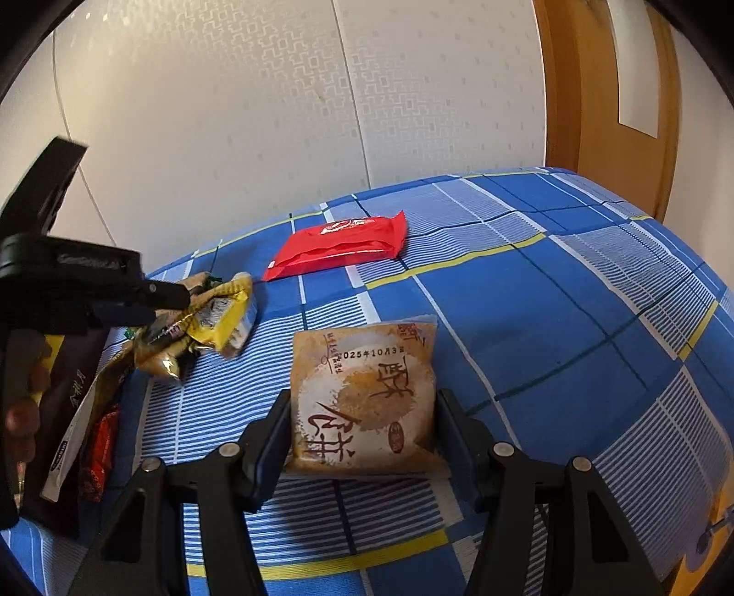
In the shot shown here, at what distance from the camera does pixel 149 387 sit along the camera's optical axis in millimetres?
162

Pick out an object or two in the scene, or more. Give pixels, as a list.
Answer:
- dark box [60,412]

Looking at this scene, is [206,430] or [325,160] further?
[325,160]

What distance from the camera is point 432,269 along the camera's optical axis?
195 mm

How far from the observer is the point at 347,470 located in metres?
0.09

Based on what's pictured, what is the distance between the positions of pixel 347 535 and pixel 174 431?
119mm

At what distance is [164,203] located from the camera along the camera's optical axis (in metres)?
0.29

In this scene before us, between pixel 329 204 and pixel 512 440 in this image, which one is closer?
pixel 512 440

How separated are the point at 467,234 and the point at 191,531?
0.28m

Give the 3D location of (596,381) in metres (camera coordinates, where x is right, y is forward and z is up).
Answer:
(0.123, 0.110, -0.032)

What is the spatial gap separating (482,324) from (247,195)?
12.97 inches

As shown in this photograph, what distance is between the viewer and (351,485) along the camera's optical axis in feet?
0.34

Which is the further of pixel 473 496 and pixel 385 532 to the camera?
pixel 385 532

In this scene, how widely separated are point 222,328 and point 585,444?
0.692ft

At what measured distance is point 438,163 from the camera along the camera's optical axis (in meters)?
0.37

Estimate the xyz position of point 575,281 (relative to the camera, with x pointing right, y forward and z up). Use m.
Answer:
(0.153, 0.162, 0.029)

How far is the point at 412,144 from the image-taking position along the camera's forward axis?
341 millimetres

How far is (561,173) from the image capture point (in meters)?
0.32
